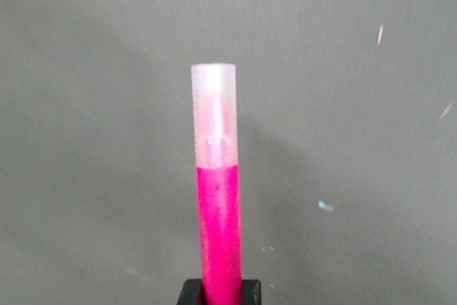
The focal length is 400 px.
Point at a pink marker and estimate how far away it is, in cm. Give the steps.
Pixel: (215, 81)
Endpoints: (200, 237), (241, 235)
Size in pixels = sqrt((241 - 200)^2 + (237 - 235)^2) = 41 px
True size ≈ 1.4 cm
Distance from the camera = focal length * true size / size in pixels = 400 * 1.4 / 41 = 13.7 cm
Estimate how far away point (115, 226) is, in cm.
24.4
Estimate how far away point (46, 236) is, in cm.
25.0
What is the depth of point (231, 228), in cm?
13.6
